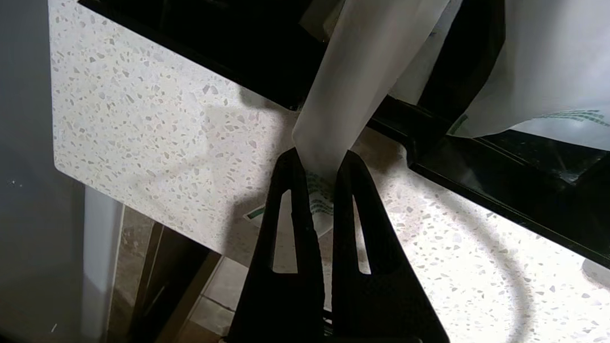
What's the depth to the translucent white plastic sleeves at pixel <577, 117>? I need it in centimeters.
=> approximately 12.8 centimeters
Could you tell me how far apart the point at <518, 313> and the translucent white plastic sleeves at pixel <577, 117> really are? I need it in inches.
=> approximately 6.2 inches
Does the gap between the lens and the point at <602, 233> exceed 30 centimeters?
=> nope
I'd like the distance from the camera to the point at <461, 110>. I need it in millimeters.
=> approximately 150 millimeters
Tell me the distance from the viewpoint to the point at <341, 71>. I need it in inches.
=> approximately 4.6 inches
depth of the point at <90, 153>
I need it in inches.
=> approximately 9.8 inches
